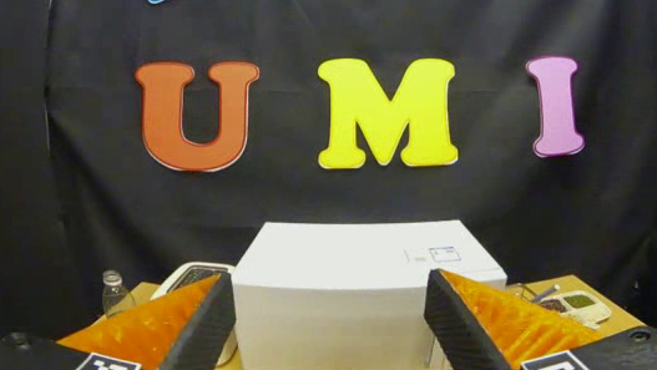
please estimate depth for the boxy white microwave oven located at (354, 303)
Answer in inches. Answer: 21
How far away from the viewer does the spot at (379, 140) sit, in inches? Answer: 36
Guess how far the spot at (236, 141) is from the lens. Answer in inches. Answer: 36
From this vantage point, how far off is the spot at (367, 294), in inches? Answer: 20
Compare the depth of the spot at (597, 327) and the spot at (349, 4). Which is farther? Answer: spot at (349, 4)
